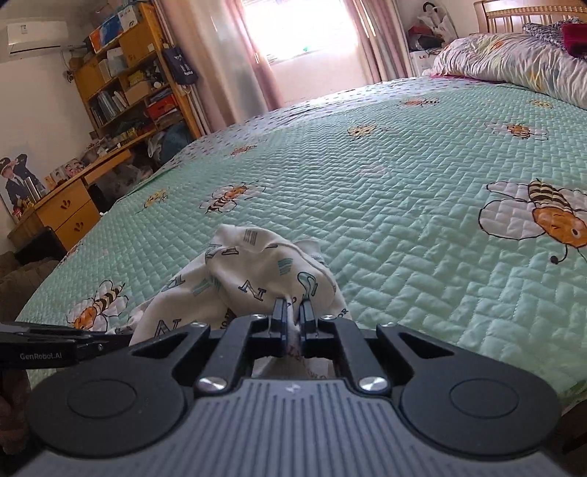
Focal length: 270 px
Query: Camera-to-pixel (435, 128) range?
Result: 0.47 meters
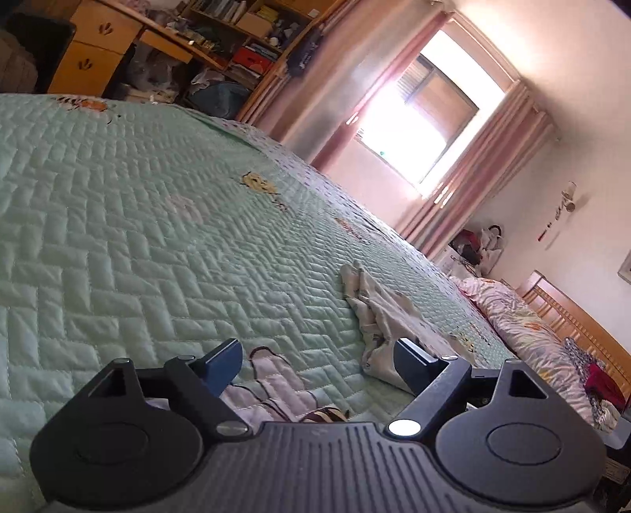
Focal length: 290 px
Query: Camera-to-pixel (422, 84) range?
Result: 2.63 meters
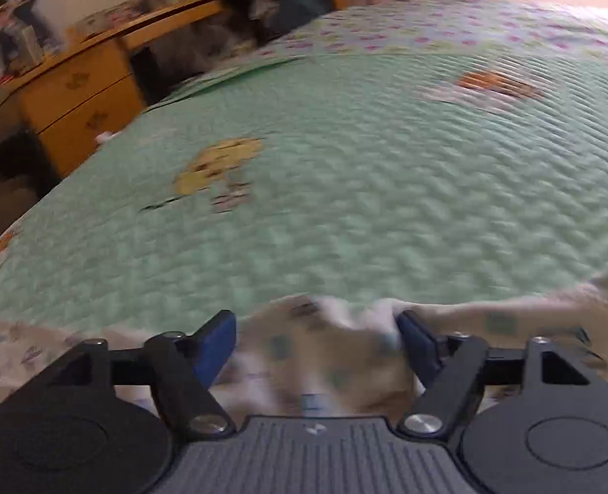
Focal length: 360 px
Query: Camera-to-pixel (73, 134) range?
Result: 0.96 meters
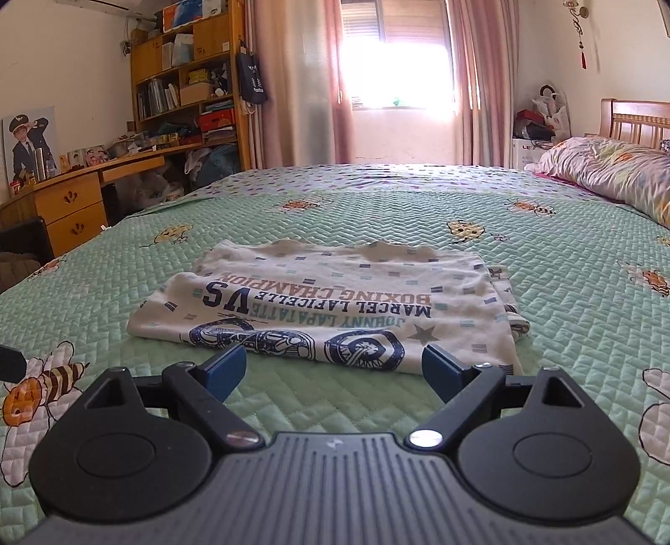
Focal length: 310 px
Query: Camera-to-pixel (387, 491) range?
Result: 0.04 meters
